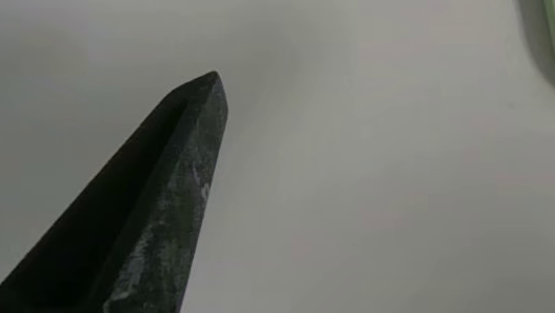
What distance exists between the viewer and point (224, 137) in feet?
0.803

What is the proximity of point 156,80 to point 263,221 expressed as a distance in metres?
0.061

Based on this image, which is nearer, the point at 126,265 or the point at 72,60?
the point at 126,265

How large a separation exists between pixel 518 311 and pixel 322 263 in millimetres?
76

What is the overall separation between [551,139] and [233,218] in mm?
120

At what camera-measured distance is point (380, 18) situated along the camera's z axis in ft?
0.791

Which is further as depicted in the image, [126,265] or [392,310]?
[392,310]

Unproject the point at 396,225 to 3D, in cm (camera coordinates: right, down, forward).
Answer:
(4.4, 2.5, 24.5)

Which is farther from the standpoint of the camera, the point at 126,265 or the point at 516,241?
the point at 516,241

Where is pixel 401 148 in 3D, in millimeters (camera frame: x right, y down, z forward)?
(45, -3, 244)

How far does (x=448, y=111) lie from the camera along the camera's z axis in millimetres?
242

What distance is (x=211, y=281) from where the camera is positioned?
0.248 metres

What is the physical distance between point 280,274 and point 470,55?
0.342 ft

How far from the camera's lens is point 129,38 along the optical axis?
0.798ft

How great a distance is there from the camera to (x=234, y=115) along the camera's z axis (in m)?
0.244

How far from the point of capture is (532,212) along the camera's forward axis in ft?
0.801

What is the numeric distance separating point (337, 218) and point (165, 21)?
0.296ft

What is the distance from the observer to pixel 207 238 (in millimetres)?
247

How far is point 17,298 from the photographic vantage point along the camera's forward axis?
8.4cm

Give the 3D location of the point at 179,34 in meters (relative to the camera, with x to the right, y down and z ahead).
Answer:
(-0.032, -0.042, 0.243)
